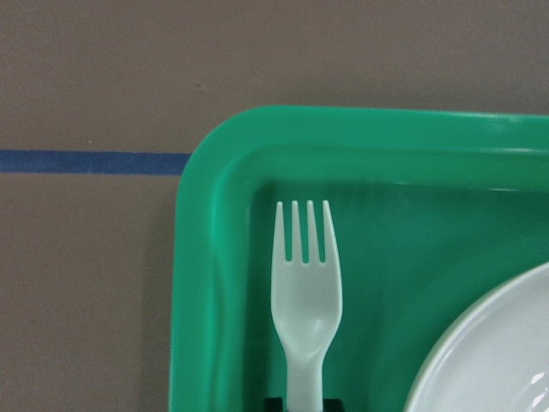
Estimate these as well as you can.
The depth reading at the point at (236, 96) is 17.4 cm.
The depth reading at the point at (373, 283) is 17.2 cm.
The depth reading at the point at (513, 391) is 16.5 cm.
